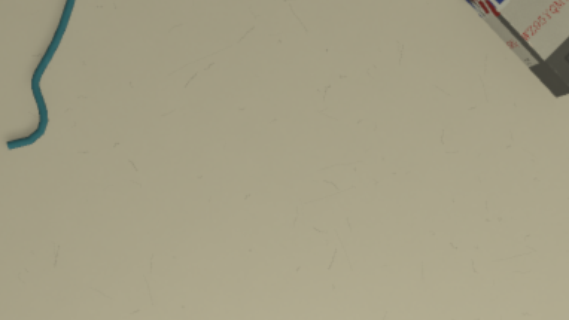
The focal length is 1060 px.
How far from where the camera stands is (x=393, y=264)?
0.587m

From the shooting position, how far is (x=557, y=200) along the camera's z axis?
600 mm

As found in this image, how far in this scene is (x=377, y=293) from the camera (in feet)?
1.919

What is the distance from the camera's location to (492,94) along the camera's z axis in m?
0.599

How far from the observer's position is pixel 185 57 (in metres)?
0.581

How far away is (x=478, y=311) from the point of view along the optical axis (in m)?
0.591
